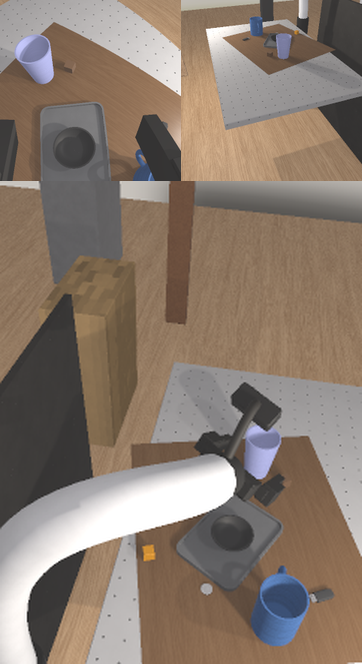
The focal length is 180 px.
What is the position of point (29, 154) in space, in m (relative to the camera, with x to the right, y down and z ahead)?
(-0.127, 0.140, 0.368)

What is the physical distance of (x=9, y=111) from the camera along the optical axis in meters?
0.409

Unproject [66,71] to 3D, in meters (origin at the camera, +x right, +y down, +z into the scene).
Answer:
(-0.059, -0.047, 0.457)

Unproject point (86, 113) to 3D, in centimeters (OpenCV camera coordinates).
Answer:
(-0.8, 5.1, 40.8)

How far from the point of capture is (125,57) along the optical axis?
47.7cm

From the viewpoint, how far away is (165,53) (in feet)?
1.592

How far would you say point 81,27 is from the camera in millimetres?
522

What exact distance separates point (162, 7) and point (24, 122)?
1.983m

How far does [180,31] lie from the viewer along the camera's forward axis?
1.676 m

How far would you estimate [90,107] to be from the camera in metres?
0.414

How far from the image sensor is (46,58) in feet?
1.152

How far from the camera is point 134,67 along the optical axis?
1.524 ft

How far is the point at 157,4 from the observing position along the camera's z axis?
72.40 inches
